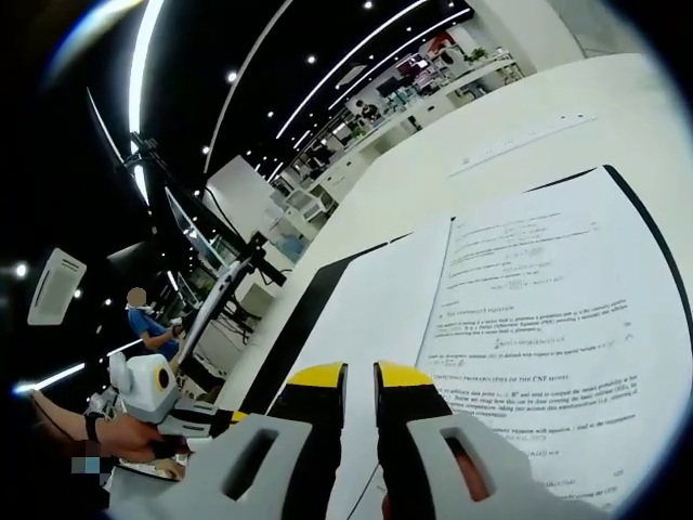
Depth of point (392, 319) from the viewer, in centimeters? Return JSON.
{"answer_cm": 19.9}

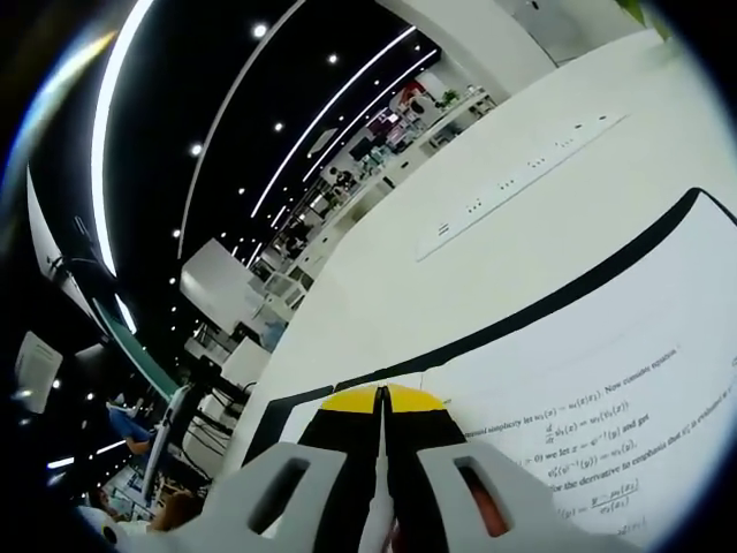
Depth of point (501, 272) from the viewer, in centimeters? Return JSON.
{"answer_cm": 14.1}

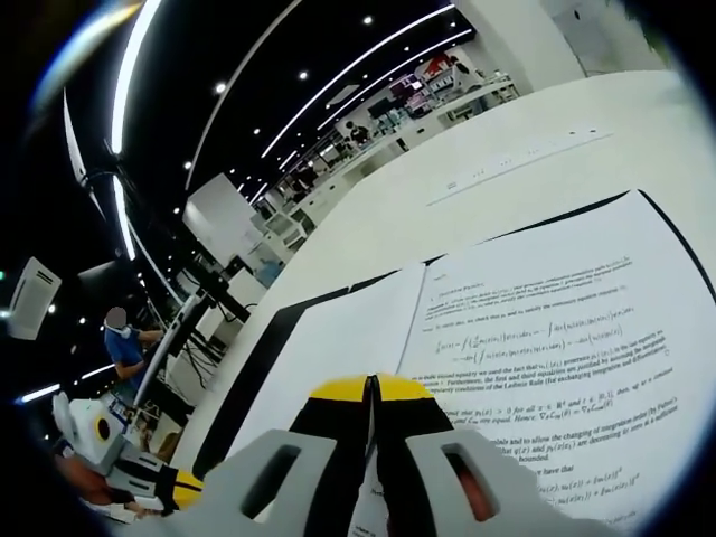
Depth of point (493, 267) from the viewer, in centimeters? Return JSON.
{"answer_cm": 14.3}

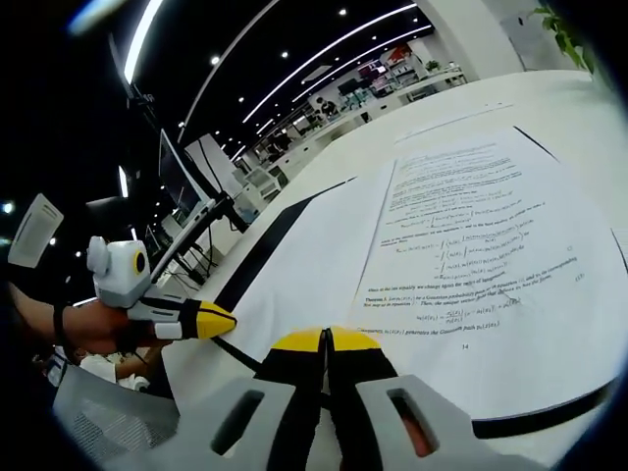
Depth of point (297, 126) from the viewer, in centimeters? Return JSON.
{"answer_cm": 500.7}

